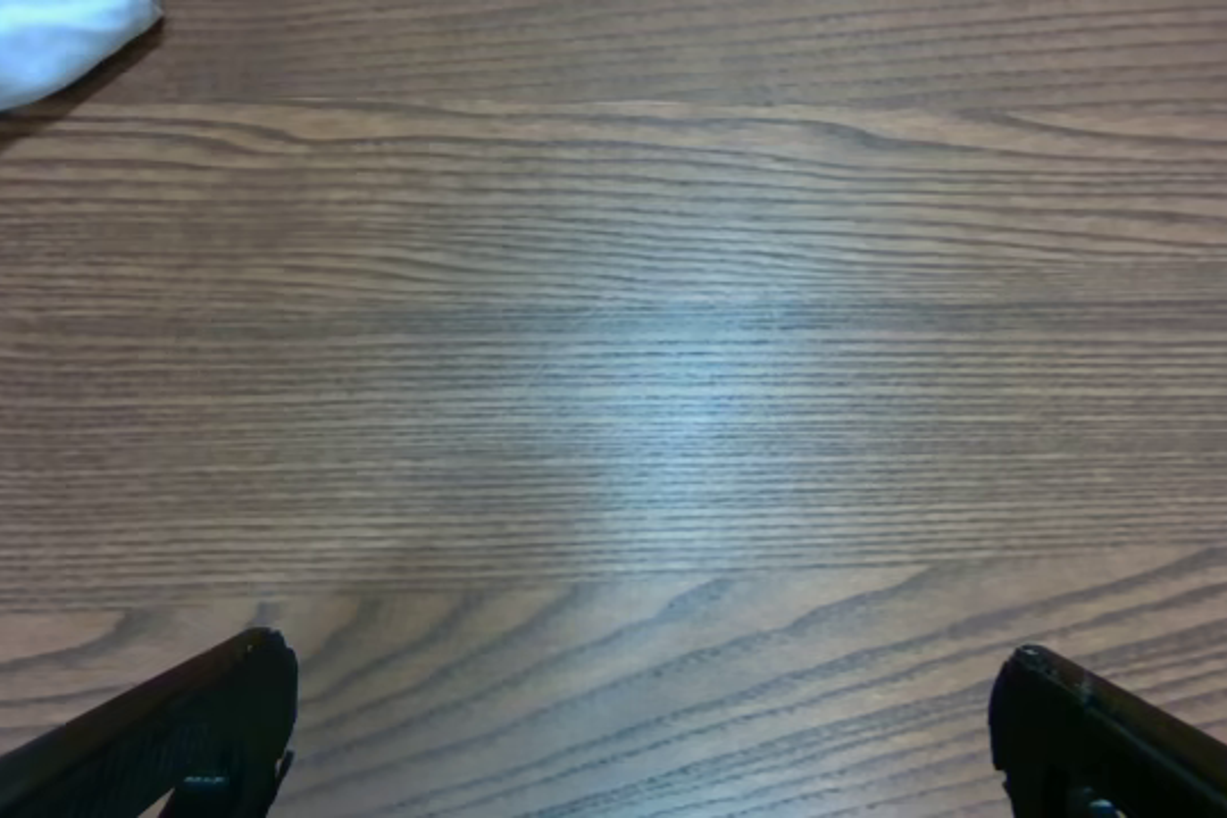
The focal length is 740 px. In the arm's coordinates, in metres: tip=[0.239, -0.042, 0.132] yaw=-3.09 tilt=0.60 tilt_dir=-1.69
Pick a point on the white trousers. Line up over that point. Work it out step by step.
White trousers: at (12, 48)
Where the gripper would land: (595, 577)
Gap right in the image ≈ -0.170 m
Gap up in the image ≈ 0.151 m
Image right, in the arm's axes = (cos(yaw), sin(yaw)) = (cos(-3.09), sin(-3.09)) = (-0.999, -0.052)
Image up, in the arm's axes = (-sin(yaw), cos(yaw)) = (0.052, -0.999)
Move = gap right × image right + gap up × image up = -0.170 × (-0.999, -0.052) + 0.151 × (0.052, -0.999) = (0.178, -0.142) m
Target = tip + move = (0.239, -0.042) + (0.178, -0.142) = (0.417, -0.184) m
Distance to move = √(0.178² + (-0.142)²) = 0.228 m
Lined up to begin with (within 0.02 m)? 0.228 ≥ 0.02, so no
